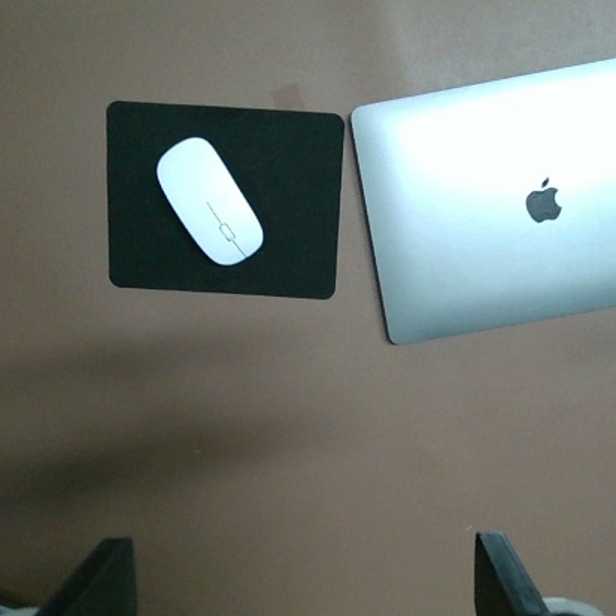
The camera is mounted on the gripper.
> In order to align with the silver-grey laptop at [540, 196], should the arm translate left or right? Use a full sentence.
The silver-grey laptop at [540, 196] lies to the gripper's right.
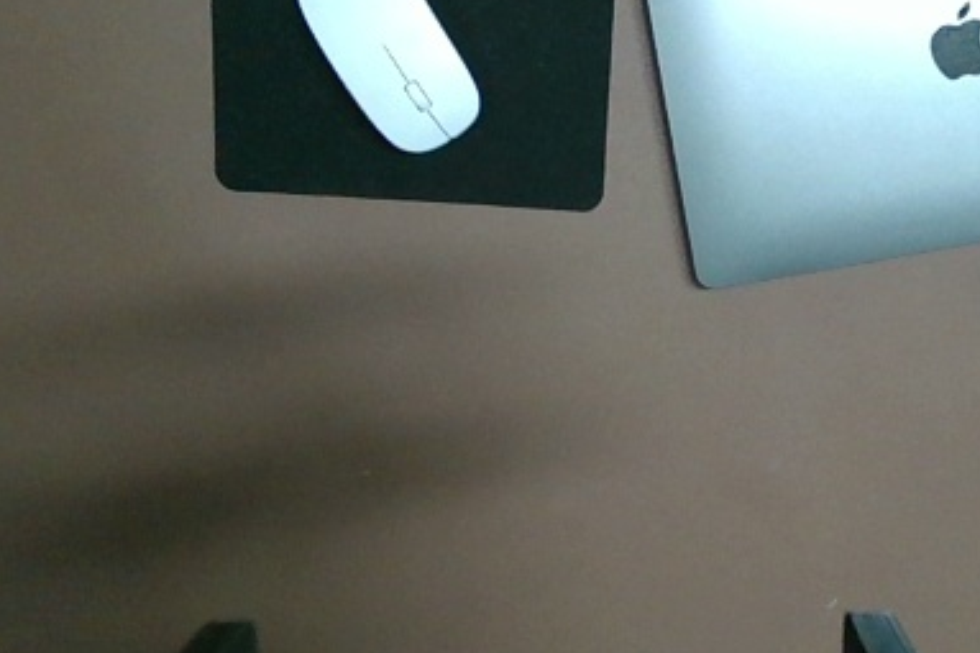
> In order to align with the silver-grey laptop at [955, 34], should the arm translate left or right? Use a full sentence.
The silver-grey laptop at [955, 34] lies to the gripper's right.
